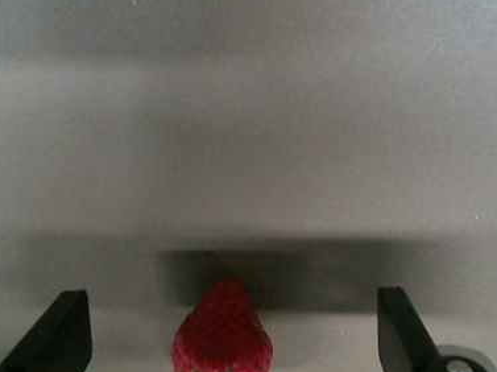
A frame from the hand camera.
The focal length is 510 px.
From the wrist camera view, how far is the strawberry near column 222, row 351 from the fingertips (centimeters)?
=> 1.8
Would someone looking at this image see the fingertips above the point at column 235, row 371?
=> yes
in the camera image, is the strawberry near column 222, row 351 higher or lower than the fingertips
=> lower
